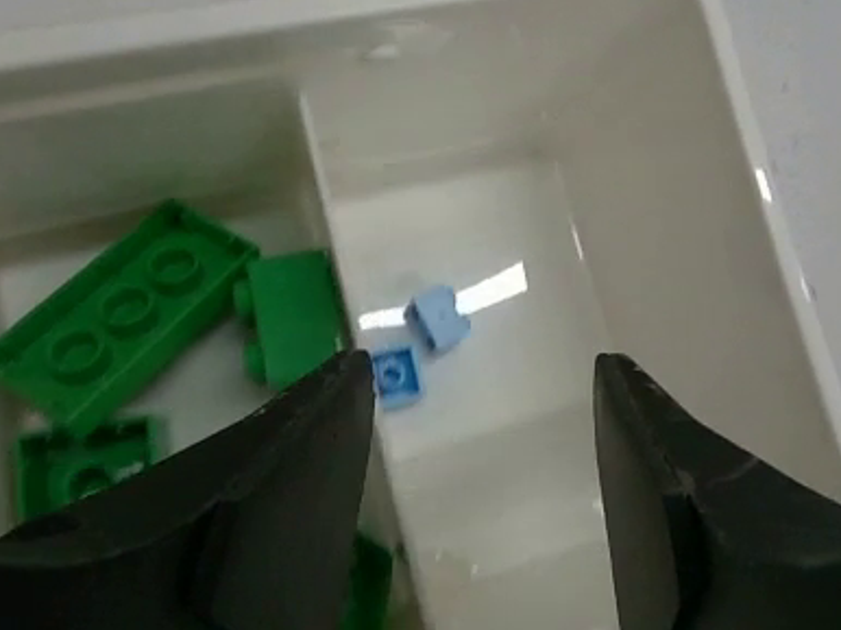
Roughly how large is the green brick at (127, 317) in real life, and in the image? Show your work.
Physical span ≈ 6.2 cm
Endpoints: (25, 400), (231, 233)
Apparent span = √((231 - 25)² + (400 - 233)²) = 265 px
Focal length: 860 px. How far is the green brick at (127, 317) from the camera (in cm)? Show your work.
Distance = focal length × physical span / apparent span = 860 × 6.2 / 265 = 20.1 cm
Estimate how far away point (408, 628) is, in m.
0.182
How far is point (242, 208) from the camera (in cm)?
23.9
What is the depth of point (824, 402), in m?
0.172
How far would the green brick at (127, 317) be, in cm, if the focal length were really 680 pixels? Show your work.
Distance = focal length × physical span / apparent span = 680 × 6.2 / 265 = 15.9 cm
